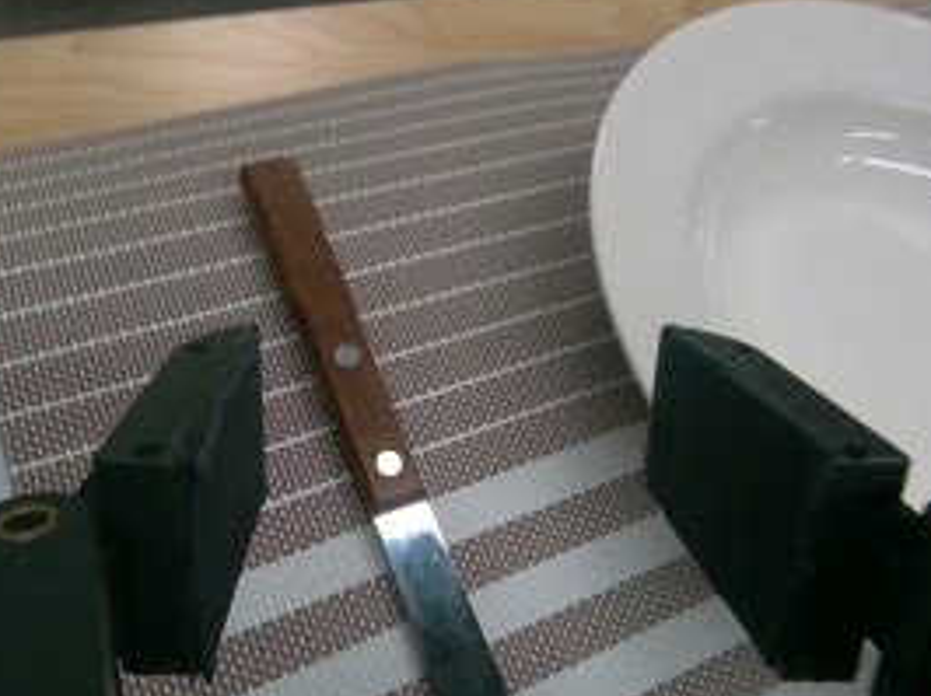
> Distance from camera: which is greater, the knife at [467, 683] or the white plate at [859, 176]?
The white plate.
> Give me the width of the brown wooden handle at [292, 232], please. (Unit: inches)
0.6 in.
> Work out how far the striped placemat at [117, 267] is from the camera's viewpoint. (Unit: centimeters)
19.8 cm.
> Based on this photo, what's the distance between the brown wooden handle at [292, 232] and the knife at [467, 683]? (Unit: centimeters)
11.8 cm.
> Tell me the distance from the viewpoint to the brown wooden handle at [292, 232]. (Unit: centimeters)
20.1 cm.
